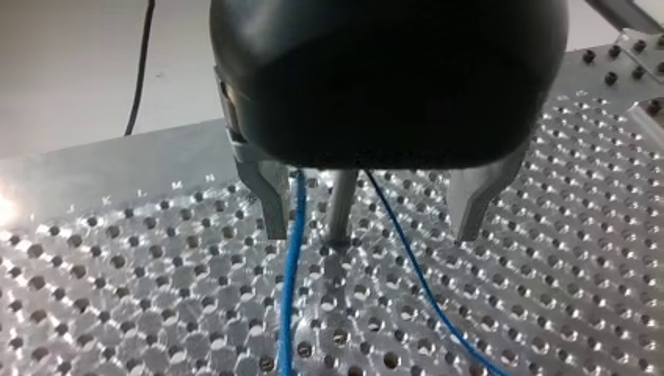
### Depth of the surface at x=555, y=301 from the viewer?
10.8in

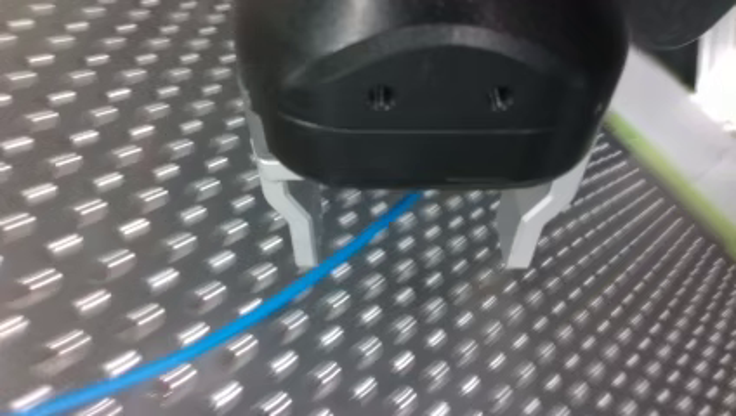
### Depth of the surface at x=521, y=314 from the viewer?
10.6in

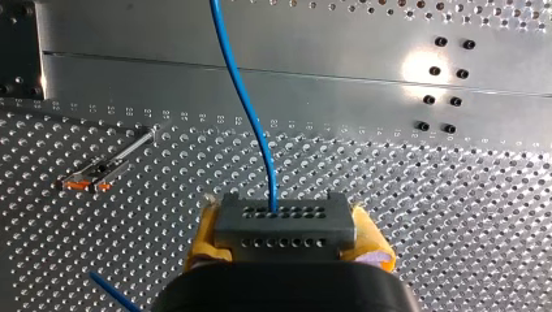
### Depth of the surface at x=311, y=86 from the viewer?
16.8in

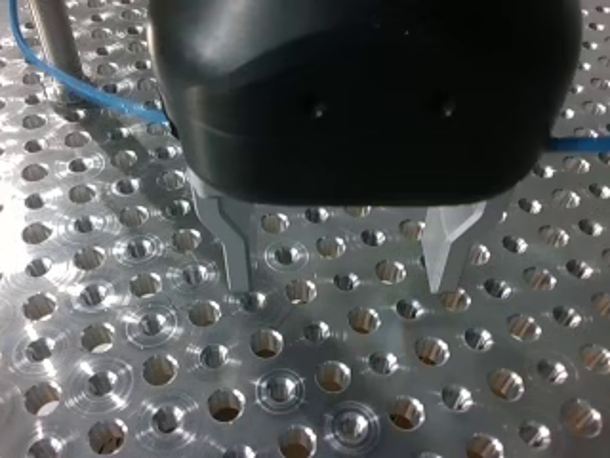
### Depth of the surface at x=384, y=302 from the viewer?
6.6in

